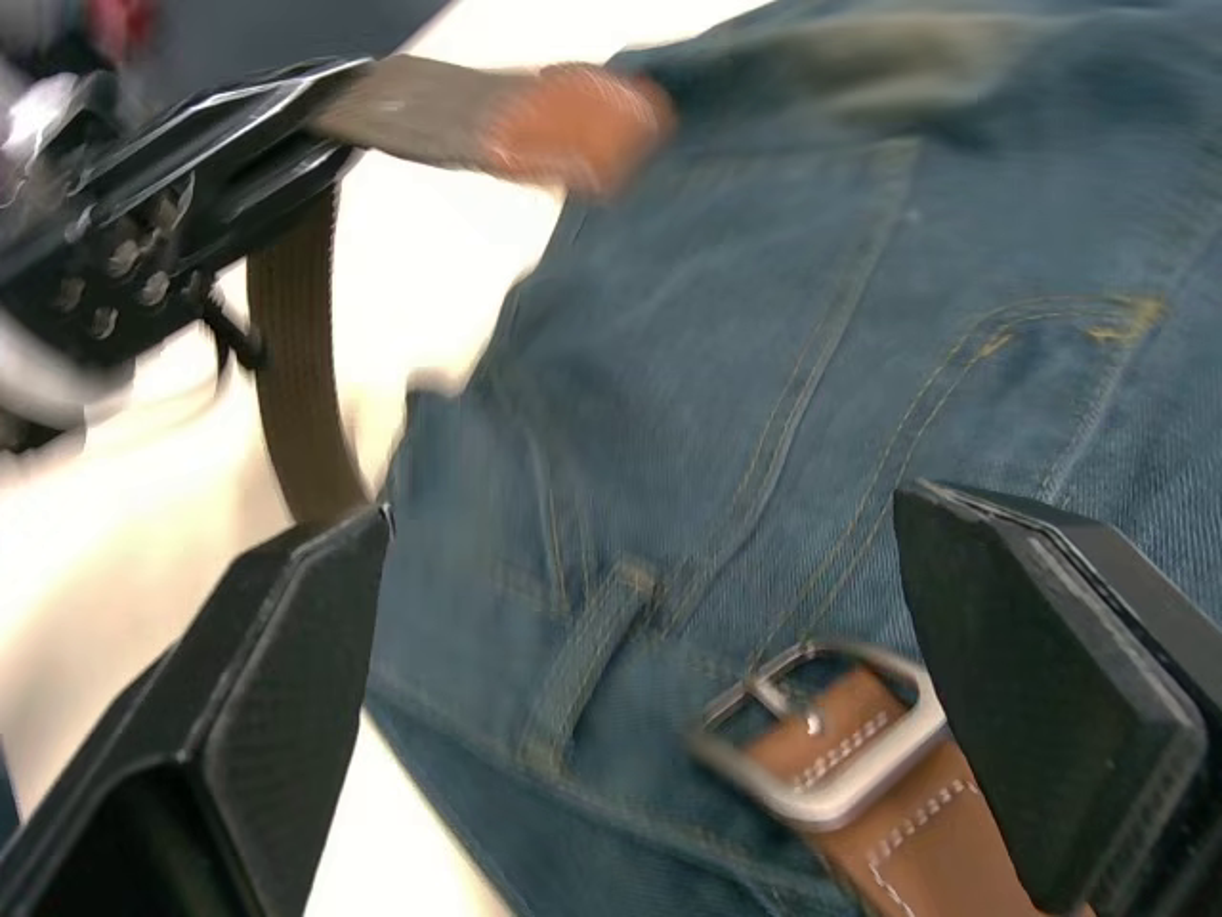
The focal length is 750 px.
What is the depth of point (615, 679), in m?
0.189
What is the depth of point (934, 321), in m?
0.213
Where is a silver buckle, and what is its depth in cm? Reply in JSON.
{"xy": [825, 807], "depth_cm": 12.0}
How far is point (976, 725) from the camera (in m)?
0.082
